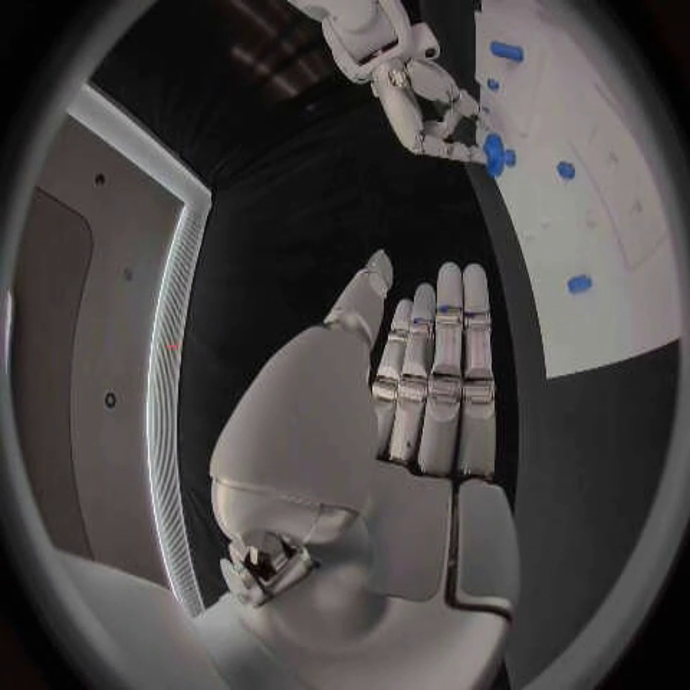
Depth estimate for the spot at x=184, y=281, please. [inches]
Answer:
46.6 inches
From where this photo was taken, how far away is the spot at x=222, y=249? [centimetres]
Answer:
118.1 centimetres
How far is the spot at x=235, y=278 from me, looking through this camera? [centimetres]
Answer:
104.2 centimetres
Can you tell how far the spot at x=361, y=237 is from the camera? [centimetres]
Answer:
79.4 centimetres
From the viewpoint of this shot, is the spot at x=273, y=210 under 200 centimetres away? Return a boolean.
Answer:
true
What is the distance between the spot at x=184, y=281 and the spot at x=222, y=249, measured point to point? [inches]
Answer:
15.6 inches
